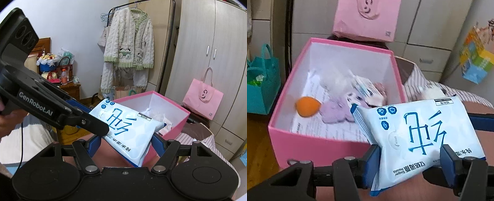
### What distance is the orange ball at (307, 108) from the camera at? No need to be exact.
~16 in.

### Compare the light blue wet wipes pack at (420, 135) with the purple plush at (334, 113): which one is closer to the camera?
The light blue wet wipes pack.

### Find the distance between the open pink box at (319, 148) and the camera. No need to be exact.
~10 in.

